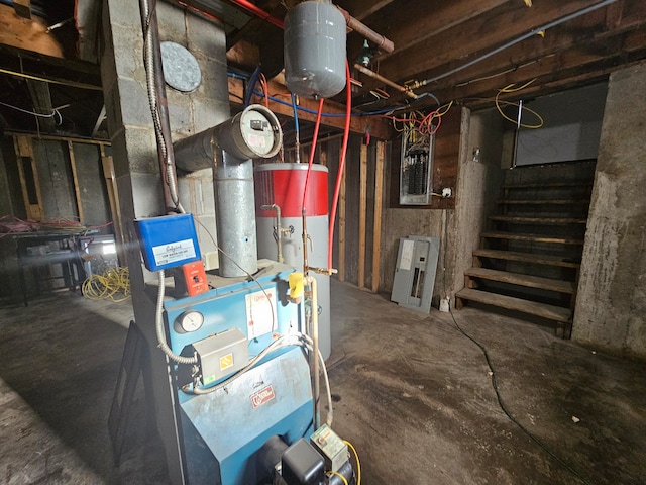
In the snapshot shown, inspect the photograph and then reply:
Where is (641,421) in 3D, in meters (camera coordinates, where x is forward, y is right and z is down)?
(1.46, 1.78, 1.00)

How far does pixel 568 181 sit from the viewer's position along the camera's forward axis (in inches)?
124

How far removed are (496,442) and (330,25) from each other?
2101mm

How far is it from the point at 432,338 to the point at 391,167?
203 centimetres

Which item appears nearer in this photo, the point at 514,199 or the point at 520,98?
the point at 520,98

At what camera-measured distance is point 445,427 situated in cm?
145

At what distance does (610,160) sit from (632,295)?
3.44ft

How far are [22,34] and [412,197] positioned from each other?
3.17 metres

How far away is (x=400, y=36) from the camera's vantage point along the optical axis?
1.76 meters

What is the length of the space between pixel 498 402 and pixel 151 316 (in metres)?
1.97

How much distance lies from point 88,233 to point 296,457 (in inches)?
188

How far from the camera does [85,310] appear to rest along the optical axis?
10.1 ft

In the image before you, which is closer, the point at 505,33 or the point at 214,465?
the point at 214,465

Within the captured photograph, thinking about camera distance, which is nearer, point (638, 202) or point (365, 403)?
point (365, 403)

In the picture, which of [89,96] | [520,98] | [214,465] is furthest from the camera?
[89,96]

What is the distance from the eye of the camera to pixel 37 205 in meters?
4.07

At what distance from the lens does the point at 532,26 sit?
1.58m

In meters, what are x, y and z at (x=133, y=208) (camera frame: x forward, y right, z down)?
(1.23, -0.89, -0.16)

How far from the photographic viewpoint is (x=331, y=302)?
3232mm

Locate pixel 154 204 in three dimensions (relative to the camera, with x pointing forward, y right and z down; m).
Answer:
(1.27, -0.82, -0.18)

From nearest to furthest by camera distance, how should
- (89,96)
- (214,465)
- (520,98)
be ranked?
(214,465) → (520,98) → (89,96)

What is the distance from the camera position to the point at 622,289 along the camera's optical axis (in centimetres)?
203

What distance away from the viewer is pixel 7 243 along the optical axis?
308cm
